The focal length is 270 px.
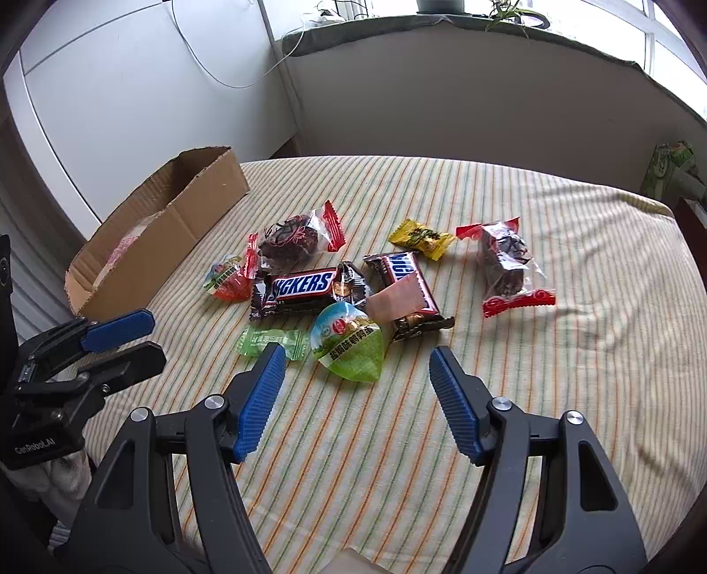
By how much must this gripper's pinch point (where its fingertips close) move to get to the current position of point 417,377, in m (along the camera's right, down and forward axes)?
(0.035, 0.020, 0.019)

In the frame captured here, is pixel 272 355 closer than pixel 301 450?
Yes

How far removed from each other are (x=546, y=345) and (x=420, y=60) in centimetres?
65.0

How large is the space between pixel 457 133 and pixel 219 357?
0.70 meters

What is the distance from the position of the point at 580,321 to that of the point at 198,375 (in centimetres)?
27.8

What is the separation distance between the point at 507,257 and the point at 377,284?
0.09 metres

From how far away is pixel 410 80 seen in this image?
52.5cm

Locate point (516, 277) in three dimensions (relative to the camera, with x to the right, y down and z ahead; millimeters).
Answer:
(104, -1, 155)

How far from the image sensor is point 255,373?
0.297ft

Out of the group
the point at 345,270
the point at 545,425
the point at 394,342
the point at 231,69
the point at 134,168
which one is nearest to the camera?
the point at 545,425

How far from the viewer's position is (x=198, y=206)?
250 mm

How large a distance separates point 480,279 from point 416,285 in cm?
6.5

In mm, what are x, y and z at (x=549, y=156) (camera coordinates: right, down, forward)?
(511, -324, 530)

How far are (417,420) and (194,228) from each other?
0.28 m

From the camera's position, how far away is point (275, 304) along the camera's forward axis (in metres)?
0.19

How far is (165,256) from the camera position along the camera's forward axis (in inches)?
9.10

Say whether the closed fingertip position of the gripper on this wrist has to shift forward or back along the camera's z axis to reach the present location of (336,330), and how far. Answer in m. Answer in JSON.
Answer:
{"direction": "forward", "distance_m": 0.028}

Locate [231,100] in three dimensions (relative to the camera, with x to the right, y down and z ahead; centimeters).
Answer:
(-29.0, -41.9, 48.5)

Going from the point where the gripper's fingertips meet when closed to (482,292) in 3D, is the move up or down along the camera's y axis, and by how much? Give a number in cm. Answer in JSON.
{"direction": "up", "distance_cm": 2.7}

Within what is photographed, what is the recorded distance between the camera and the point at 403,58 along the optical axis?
48.4 centimetres

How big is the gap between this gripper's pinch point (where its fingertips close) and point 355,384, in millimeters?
33

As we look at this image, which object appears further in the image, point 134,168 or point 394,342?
point 134,168

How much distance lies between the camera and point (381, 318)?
0.16m

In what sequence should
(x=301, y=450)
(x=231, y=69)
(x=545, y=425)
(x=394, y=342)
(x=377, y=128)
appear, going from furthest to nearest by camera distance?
(x=377, y=128) → (x=231, y=69) → (x=394, y=342) → (x=301, y=450) → (x=545, y=425)

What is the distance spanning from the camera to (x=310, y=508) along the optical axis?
0.11 metres

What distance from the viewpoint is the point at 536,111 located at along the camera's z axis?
455 millimetres

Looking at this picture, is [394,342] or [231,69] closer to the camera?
[394,342]
